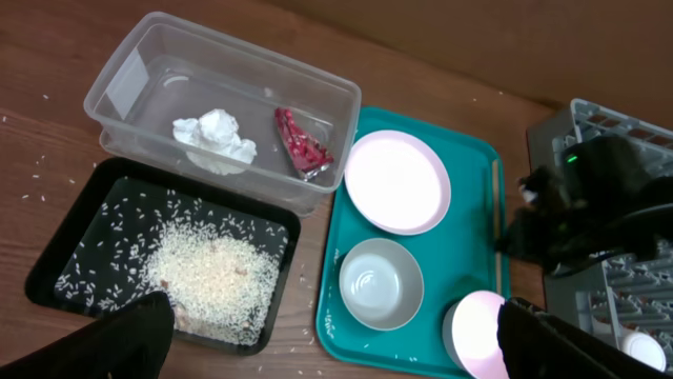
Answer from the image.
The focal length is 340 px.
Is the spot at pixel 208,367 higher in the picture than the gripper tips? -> No.
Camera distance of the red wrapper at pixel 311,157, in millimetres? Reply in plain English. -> The red wrapper at pixel 311,157 has a depth from the camera of 515 millimetres.
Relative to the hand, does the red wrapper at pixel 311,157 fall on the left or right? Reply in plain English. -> With the gripper as reference, the red wrapper at pixel 311,157 sits to the left.
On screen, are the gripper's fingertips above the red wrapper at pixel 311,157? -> No.
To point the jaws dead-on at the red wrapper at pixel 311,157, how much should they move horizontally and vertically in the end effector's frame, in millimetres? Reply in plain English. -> The sideways and vertical offset from the gripper's axis to the red wrapper at pixel 311,157 is 39 millimetres to the left and 110 millimetres down.
